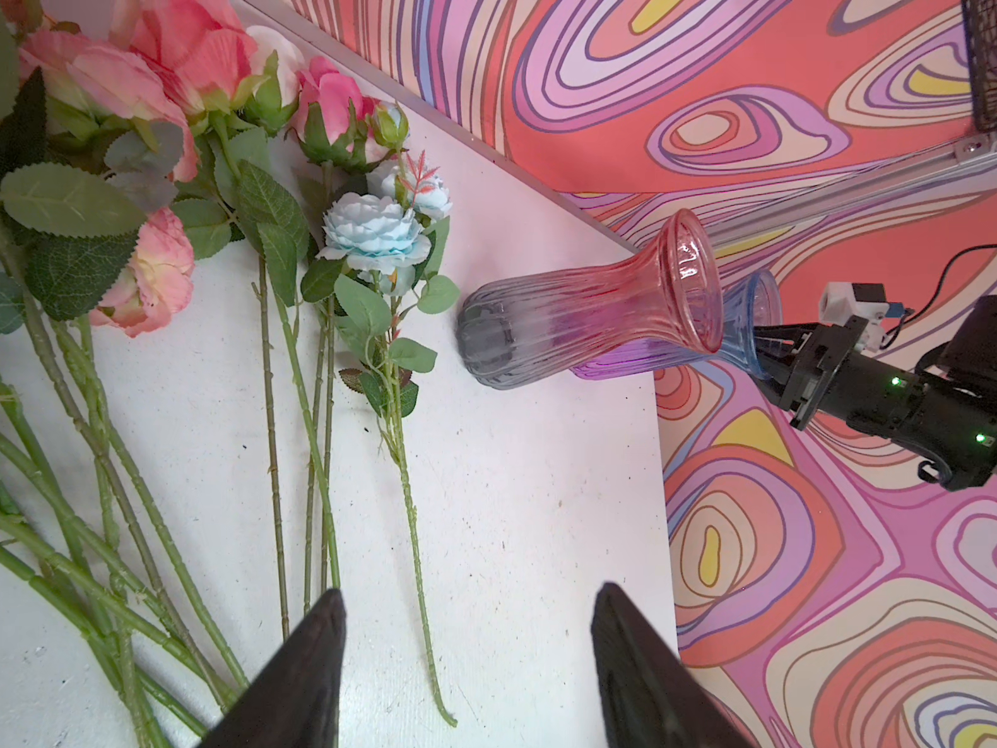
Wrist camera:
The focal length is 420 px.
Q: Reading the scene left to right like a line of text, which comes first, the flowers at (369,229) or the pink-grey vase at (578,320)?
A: The flowers.
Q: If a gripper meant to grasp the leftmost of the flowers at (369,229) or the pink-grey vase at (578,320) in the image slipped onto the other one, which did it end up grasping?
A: The pink-grey vase.
